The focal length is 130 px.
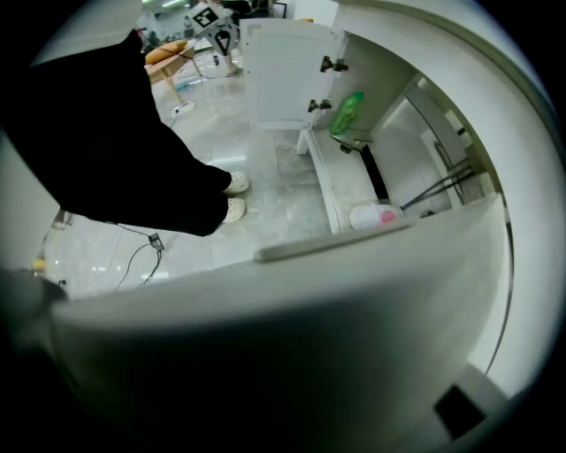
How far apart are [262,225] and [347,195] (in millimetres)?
422

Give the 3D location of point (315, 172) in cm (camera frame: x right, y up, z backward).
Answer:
(20.4, 33.7, -75.8)

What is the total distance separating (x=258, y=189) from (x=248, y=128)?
50.2 cm

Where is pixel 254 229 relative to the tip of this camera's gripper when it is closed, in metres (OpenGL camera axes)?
(-0.131, 0.044, -0.563)

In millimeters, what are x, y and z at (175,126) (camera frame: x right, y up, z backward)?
(-887, 847, -782)

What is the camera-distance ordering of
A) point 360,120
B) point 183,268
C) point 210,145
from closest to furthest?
point 360,120 < point 183,268 < point 210,145

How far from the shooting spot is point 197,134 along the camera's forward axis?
77.2 centimetres

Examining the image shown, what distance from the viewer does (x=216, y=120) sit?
80.5 centimetres

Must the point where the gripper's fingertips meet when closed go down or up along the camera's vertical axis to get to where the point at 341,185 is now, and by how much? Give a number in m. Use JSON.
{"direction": "up", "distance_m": 0.230}

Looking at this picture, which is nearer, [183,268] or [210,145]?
[183,268]

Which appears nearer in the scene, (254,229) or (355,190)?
(355,190)

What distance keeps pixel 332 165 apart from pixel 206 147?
2.647 feet

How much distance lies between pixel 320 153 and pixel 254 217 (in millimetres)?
442

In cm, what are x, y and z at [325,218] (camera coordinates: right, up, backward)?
(23.7, 5.4, -70.7)

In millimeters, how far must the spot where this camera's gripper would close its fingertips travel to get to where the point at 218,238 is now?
627

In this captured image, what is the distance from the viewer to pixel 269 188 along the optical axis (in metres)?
0.718

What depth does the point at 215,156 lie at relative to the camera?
0.739 m

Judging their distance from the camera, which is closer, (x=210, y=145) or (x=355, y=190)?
(x=355, y=190)

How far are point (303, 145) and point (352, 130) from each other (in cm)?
27.7

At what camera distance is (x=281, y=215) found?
0.693 meters

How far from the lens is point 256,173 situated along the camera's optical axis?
0.730 meters

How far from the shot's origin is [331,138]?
56.8 centimetres

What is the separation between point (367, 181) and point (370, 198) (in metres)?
0.086

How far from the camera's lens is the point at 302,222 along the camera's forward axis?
2.275 ft

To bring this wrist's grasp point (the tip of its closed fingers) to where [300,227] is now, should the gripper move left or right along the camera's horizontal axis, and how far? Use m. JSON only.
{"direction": "right", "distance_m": 0.104}

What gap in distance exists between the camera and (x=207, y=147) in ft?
2.463

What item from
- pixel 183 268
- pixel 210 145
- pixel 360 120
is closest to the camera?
pixel 360 120
